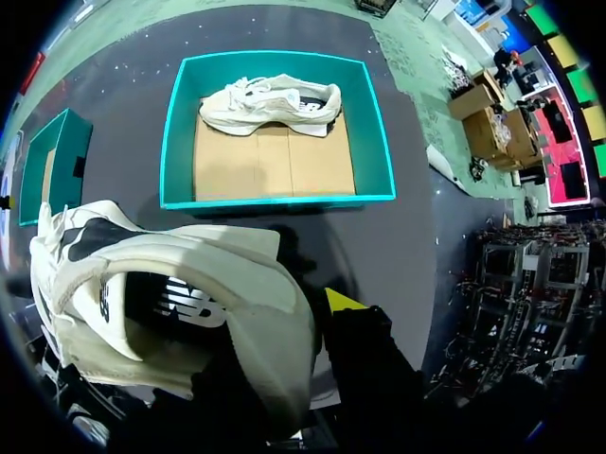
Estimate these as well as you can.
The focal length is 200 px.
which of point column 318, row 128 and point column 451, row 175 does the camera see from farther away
Point column 451, row 175
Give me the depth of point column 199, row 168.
Roughly 14.5 in
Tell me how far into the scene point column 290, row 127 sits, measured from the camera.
Roughly 16.4 in
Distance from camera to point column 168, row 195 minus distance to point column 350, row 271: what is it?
Roughly -7.6 in
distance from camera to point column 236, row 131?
Roughly 14.5 in
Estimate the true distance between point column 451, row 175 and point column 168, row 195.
Roughly 80.2 in
